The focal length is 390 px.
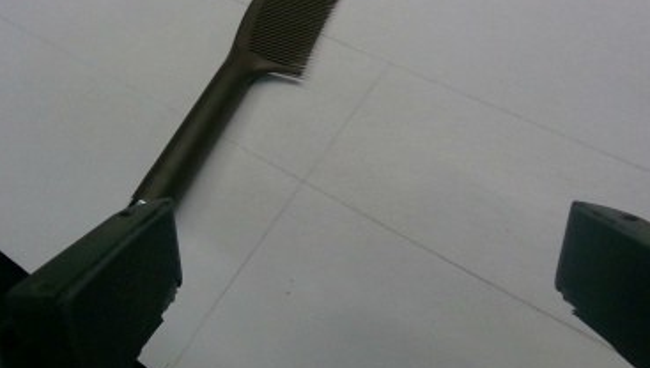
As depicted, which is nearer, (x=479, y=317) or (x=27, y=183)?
(x=479, y=317)

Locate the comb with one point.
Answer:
[248, 78]

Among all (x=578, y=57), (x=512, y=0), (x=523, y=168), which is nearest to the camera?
(x=523, y=168)

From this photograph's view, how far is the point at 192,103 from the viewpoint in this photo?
22.8cm

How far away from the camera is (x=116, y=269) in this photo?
2.67 inches

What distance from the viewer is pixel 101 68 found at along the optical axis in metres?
0.245

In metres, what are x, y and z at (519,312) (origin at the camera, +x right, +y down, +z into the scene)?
(0.085, 0.056, 0.165)

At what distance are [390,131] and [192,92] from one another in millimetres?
120

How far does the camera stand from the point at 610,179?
0.621 feet

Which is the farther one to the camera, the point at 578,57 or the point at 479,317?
the point at 578,57

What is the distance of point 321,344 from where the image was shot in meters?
0.164

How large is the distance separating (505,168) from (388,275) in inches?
3.27

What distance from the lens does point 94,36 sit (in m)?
0.258

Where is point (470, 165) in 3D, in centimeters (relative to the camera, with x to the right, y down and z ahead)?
(7.5, -1.0, 19.8)

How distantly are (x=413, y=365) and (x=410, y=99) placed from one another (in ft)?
0.454

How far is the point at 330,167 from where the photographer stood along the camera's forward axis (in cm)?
20.3

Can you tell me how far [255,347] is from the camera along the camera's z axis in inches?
6.51

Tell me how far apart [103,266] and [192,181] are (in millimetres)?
144
